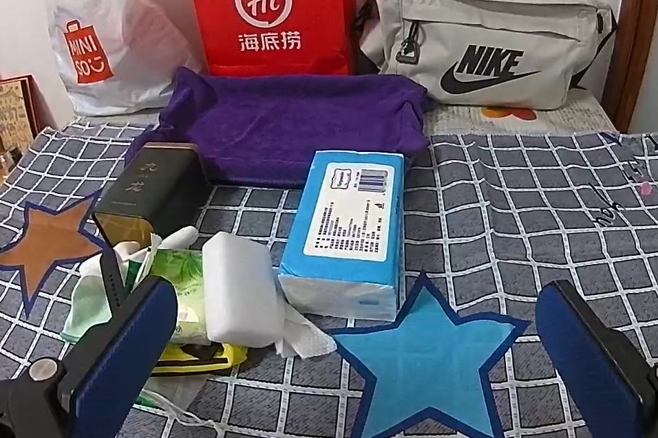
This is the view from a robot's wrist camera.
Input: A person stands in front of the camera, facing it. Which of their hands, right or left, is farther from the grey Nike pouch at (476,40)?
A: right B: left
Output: A
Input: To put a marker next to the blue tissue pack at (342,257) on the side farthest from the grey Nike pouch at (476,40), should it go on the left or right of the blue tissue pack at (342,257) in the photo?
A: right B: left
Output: B
